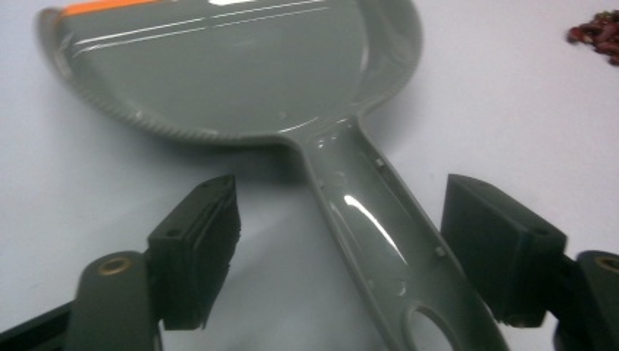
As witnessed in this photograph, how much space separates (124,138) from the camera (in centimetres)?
14.4

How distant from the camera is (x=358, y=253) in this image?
0.11m

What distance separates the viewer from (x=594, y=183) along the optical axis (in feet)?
0.51

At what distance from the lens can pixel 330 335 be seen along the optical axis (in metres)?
0.11

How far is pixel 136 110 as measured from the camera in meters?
0.15

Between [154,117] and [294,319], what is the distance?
0.11 meters

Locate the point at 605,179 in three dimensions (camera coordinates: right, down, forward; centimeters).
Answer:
(14.9, 0.2, 15.9)

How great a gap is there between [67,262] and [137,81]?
0.09 meters

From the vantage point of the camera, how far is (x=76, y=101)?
15.2 cm

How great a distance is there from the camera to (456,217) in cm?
8.9

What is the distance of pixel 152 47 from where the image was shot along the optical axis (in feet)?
0.56

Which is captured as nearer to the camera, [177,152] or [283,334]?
[283,334]

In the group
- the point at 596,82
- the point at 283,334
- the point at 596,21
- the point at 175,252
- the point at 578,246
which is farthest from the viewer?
the point at 596,21

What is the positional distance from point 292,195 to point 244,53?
3.57 inches

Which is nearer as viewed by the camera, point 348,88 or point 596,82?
point 348,88

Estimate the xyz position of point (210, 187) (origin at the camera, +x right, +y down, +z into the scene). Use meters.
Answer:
(-0.027, 0.003, 0.087)
